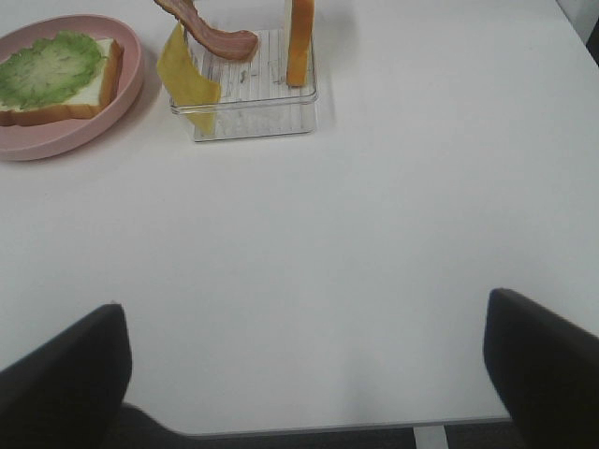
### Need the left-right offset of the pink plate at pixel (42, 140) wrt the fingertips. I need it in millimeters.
243 millimeters left, roughly.

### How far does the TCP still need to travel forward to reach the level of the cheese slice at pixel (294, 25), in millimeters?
358 millimeters in the pointing direction.

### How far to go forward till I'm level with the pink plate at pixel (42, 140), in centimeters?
That'd be 35.9 centimeters.

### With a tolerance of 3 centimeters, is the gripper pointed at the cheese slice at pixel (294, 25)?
no

